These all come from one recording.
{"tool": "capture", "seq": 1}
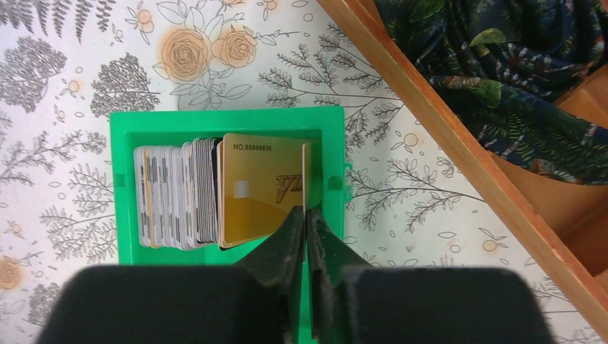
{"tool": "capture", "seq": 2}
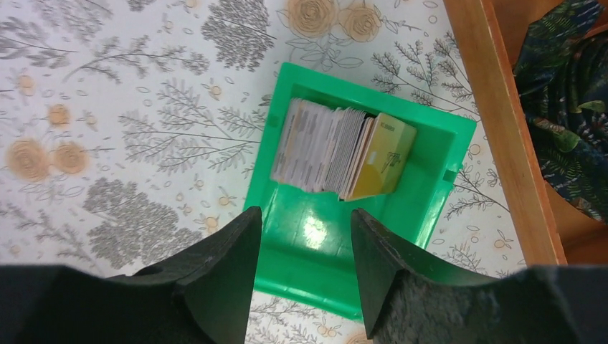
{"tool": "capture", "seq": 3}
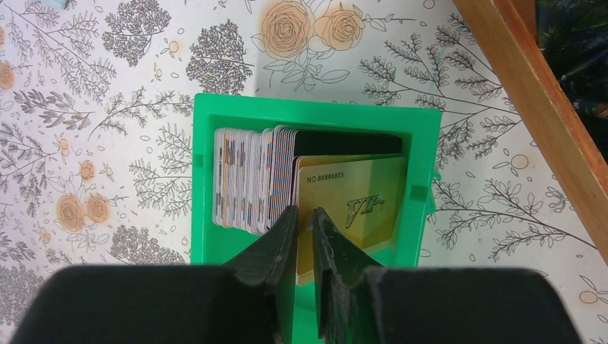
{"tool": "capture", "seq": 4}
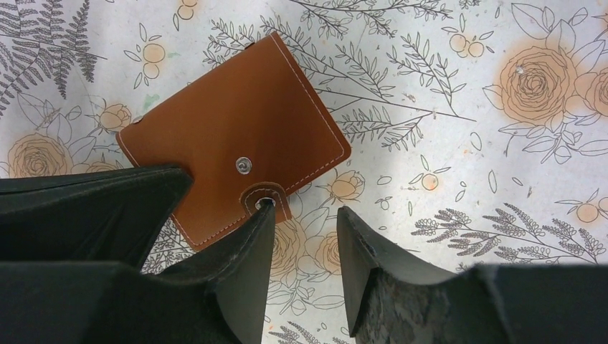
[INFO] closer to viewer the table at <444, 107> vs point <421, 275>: point <421, 275>
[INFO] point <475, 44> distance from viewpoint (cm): 16.7
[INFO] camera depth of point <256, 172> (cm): 15.8
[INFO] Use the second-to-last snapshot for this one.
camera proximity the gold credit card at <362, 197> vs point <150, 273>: point <150, 273>
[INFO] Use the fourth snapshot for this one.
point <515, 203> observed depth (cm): 17.3
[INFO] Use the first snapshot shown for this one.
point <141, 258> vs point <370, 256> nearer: point <141, 258>
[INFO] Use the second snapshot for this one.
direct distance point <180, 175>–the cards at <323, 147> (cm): 15.3
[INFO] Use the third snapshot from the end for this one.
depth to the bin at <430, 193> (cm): 19.4
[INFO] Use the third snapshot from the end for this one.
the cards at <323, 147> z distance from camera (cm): 19.0
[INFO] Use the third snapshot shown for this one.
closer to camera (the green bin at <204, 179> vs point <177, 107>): green bin at <204, 179>
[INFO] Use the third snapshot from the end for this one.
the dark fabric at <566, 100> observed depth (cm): 20.0
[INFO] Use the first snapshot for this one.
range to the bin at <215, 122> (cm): 15.0
